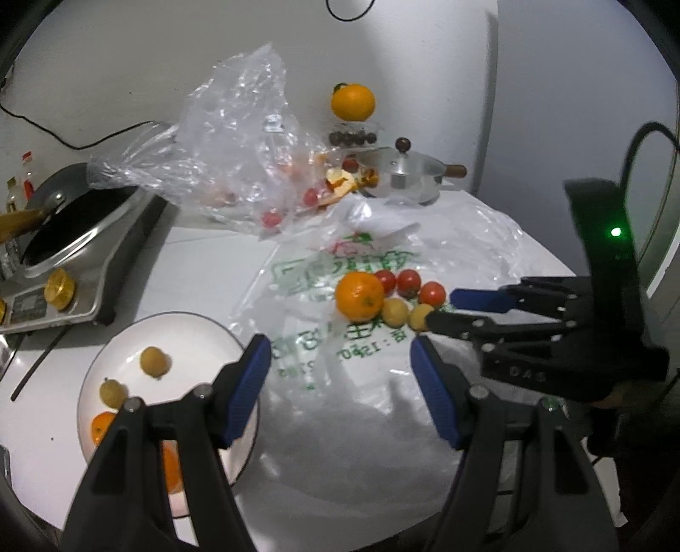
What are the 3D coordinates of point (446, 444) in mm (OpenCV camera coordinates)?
(77, 123, 146)

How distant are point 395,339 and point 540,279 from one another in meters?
0.14

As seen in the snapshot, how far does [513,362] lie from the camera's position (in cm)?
10.0

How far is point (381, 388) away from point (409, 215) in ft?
0.62

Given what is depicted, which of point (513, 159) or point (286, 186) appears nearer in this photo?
point (286, 186)

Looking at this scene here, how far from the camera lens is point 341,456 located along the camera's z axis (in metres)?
0.14

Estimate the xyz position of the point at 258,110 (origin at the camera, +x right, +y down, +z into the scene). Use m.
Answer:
(-0.111, -0.226, 0.297)

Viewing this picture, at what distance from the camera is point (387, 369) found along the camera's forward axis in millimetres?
201

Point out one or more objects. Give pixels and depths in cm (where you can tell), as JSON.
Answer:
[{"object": "crumpled clear bag", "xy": [237, 139]}, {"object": "wok", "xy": [72, 230]}, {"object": "white plate", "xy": [190, 335], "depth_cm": 19.6}]

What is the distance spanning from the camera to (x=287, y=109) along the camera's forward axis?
0.33 meters

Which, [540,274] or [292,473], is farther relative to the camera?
[540,274]

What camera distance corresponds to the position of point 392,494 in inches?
4.73

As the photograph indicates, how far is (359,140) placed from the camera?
526 mm

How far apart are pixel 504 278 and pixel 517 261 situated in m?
0.03

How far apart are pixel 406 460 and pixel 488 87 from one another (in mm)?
1034

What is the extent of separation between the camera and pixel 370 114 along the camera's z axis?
0.49 m

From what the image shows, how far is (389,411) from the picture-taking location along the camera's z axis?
171 millimetres

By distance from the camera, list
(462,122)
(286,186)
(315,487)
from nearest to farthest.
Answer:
(315,487)
(286,186)
(462,122)
